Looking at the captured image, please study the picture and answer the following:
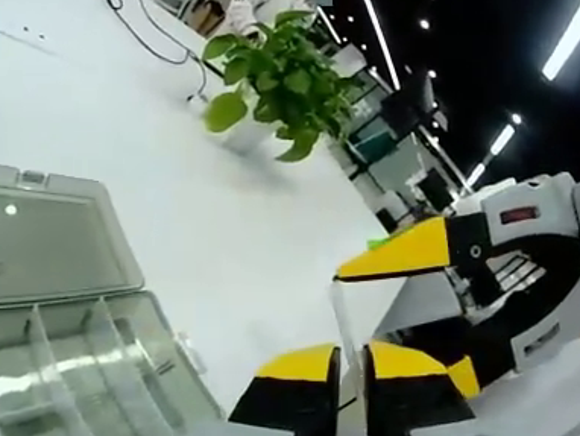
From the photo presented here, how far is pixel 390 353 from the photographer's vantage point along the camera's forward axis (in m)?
0.09

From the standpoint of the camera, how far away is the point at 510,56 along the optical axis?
2.69m

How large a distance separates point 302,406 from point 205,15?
4.39m

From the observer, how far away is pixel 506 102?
10.976 ft

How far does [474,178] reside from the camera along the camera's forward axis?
5.01 metres

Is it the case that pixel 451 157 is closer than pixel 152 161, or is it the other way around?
pixel 152 161

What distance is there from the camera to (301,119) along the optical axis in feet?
1.98

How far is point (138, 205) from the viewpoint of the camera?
344 millimetres

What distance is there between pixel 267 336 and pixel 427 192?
500.9 centimetres

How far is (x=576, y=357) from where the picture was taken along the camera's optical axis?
142.2 cm

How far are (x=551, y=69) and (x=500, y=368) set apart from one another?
2.85m

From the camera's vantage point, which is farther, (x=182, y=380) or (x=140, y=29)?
(x=140, y=29)

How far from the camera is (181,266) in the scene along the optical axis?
0.34m

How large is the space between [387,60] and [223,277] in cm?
561.0

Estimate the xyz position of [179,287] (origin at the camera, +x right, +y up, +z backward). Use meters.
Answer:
(-0.119, -0.074, -0.323)

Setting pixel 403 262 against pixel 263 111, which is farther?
pixel 263 111

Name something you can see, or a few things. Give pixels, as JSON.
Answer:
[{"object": "open clear plastic box", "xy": [23, 243]}]

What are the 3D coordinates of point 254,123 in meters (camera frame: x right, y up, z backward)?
(-0.076, 0.188, -0.628)
